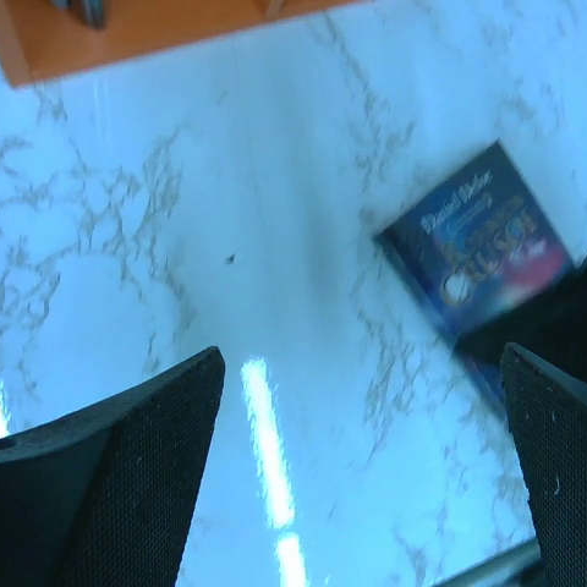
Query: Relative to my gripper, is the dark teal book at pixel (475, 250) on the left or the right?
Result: Horizontally, the dark teal book at pixel (475, 250) is offset from the gripper to the right.
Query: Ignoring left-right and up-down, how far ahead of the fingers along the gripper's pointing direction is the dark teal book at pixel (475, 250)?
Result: The fingertips would come level with the dark teal book at pixel (475, 250) after a forward move of 18.6 cm.
